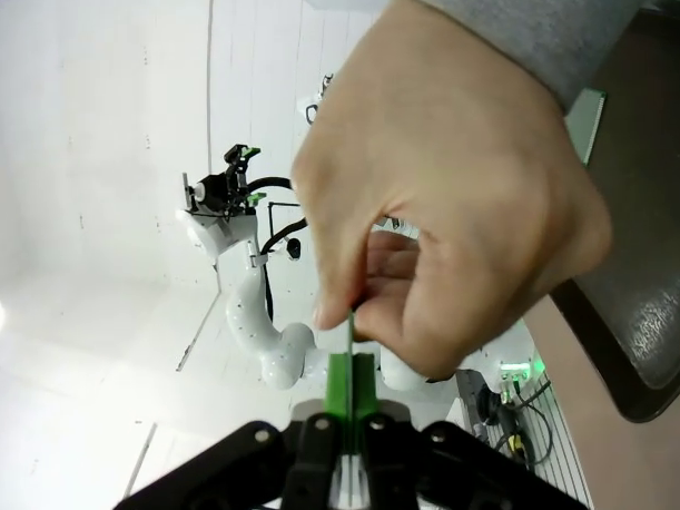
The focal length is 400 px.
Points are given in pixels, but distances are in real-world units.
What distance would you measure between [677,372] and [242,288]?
37.59 inches

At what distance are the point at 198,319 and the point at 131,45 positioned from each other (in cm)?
263.6

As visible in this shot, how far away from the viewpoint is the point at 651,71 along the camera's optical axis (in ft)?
0.763

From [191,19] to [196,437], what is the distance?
10.723 ft

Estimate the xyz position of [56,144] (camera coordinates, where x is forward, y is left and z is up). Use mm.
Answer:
(3160, 2838, 1130)

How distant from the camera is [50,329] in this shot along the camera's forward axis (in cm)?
316.7

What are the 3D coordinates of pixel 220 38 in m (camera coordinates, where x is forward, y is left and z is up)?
(2.795, 0.964, 1.755)

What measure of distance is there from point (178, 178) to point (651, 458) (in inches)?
145.95

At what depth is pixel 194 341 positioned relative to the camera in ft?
11.257

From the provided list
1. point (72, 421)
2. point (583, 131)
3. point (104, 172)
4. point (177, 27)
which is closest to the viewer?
point (583, 131)

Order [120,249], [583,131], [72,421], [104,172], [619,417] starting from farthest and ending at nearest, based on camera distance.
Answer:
[120,249] > [104,172] > [72,421] > [619,417] > [583,131]

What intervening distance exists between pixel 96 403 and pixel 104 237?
181.6 cm

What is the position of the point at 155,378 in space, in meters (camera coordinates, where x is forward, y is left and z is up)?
(2.993, 1.560, -1.024)

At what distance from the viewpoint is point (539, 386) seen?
85.1 centimetres

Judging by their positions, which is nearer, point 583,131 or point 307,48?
point 583,131

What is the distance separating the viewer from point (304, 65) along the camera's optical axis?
2.923 metres

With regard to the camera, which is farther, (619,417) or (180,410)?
(180,410)

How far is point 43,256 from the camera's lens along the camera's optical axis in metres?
3.816

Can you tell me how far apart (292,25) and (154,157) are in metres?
1.682

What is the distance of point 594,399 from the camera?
457mm

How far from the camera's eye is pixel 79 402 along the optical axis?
2585 mm

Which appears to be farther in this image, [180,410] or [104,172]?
[104,172]

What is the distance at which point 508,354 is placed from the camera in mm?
901
